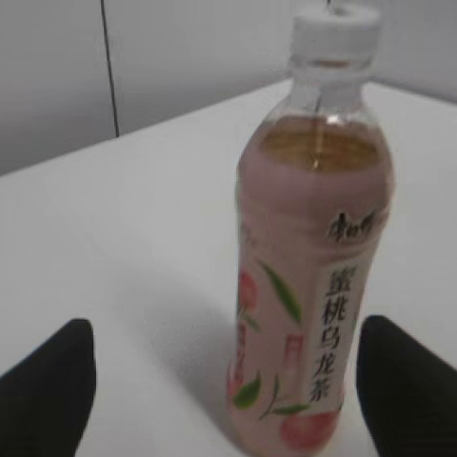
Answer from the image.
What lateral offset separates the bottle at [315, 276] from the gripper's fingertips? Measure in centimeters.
About 3.7 cm to the right, I think.

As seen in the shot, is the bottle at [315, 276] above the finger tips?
Yes.

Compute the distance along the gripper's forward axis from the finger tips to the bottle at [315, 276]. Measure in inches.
That'd be 2.7 in.

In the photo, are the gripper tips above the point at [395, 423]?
Yes.

